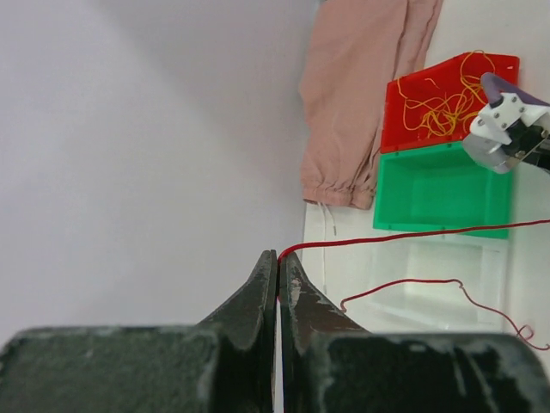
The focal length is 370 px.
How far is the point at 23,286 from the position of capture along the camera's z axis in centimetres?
59.9

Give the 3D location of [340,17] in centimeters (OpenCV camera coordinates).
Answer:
(15.1, -43.2, 84.3)

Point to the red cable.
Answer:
(464,231)

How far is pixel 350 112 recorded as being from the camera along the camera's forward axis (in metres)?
0.74

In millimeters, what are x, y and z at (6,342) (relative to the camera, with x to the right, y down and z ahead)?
(-418, 211, 581)

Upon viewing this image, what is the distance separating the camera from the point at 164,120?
0.74 metres

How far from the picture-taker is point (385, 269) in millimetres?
641

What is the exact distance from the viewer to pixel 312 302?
90mm

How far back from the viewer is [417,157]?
1.772 feet

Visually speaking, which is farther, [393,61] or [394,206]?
[393,61]

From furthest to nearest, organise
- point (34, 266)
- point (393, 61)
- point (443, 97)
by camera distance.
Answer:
point (393, 61) > point (34, 266) > point (443, 97)

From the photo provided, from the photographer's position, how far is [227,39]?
32.39 inches

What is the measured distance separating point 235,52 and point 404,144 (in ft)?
1.54

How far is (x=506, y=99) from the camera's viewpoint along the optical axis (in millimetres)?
240

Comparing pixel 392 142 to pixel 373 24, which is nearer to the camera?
pixel 392 142

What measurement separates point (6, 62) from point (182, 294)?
0.49 meters

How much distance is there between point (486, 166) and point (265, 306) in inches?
9.71

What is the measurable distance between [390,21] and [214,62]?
1.208 ft
